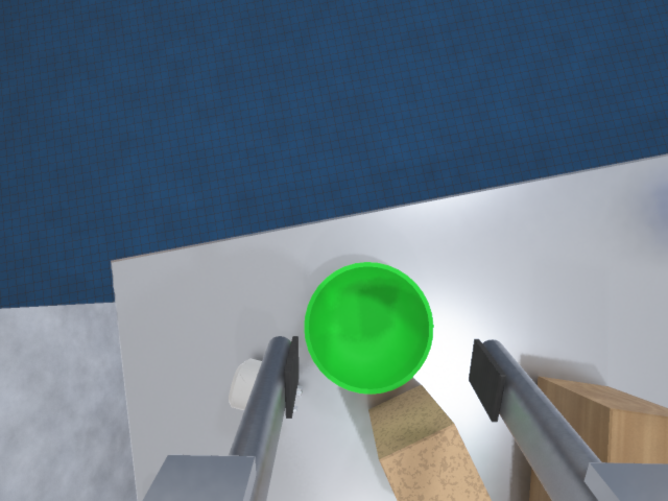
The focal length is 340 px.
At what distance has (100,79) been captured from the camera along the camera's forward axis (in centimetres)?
93.9

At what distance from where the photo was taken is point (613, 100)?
89.3 centimetres

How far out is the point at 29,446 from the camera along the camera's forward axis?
0.48 m

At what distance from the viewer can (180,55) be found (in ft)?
3.09

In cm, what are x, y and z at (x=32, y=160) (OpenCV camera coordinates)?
(-81.6, -24.5, 91.7)

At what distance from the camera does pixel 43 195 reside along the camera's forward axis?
905 millimetres

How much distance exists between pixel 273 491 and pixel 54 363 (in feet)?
1.70

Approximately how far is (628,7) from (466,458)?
130.3cm

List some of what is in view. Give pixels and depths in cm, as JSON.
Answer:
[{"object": "bowl", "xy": [368, 328], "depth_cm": 23.8}, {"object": "box", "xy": [424, 451], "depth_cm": 16.5}]

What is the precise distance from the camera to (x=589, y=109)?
0.89 m

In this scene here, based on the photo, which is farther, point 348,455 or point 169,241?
point 169,241

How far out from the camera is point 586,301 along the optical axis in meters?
0.24

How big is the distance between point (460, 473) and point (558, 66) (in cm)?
109.9

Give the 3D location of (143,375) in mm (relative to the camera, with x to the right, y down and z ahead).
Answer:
(-136, 89, 242)

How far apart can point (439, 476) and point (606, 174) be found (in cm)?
23.9

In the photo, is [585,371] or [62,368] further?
[62,368]

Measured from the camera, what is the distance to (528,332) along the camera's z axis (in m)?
0.24

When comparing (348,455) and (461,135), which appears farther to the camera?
(461,135)
